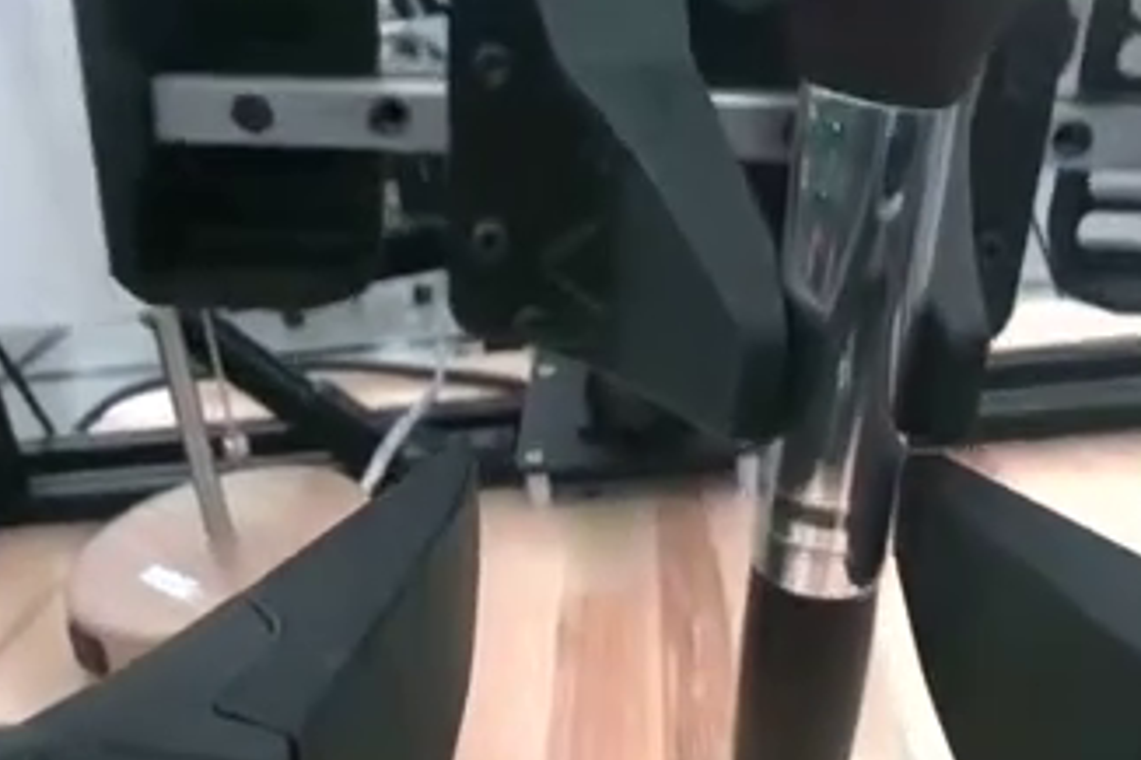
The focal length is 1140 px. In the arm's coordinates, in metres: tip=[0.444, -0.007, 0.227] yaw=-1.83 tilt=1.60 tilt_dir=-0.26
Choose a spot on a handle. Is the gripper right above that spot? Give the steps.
Handle: pixel (806, 709)
Spot straight below the gripper: (691, 490)
Error right in the picture ≈ 0.010 m
Error up in the picture ≈ -0.006 m
Picture right, in the arm's axes = (cos(yaw), sin(yaw)) = (cos(-1.83), sin(-1.83)) = (-0.256, -0.967)
Picture up, in the arm's axes = (-sin(yaw), cos(yaw)) = (0.967, -0.256)
Move = error right × picture right + error up × picture up = 0.010 × (-0.256, -0.967) + (-0.006) × (0.967, -0.256) = (-0.008, -0.008) m
Target = tip + move = (0.444, -0.007) + (-0.008, -0.008) = (0.436, -0.015) m
Length of the move = √((-0.008)² + (-0.008)²) = 0.011 m
Lined up (within 0.02 m)? 0.011 < 0.02, so yes
